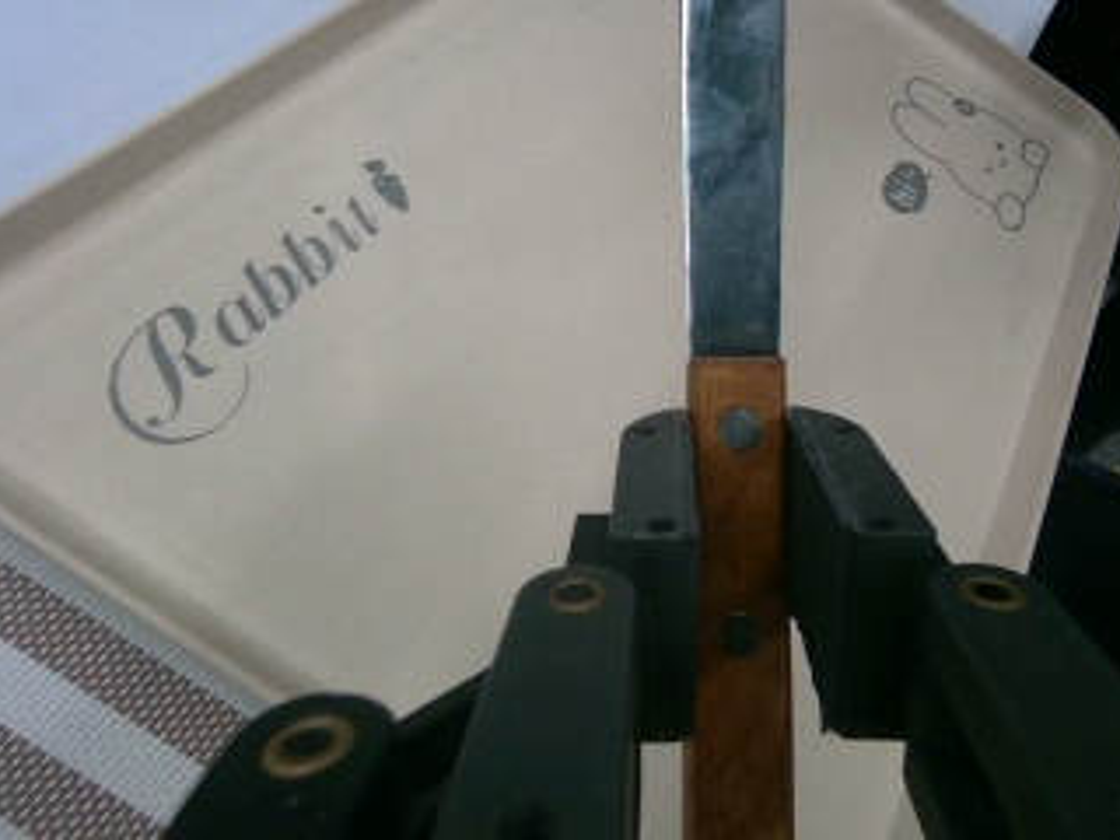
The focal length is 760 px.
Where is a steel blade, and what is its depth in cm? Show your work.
Location: (740, 271)
Edge pixels: (687, 178), (782, 178)
Apparent size = 782 - 687 = 95 px
Physical size ~ 1.3 cm
Distance from the camera = focal length * physical size / apparent size = 760 * 1.3 / 95 = 10.4 cm
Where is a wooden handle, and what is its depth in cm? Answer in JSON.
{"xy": [740, 750], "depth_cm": 9.8}
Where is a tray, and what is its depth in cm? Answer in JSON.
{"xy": [313, 334], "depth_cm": 19.8}
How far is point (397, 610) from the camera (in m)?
0.176
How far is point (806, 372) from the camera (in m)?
0.244
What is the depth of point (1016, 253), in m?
0.306
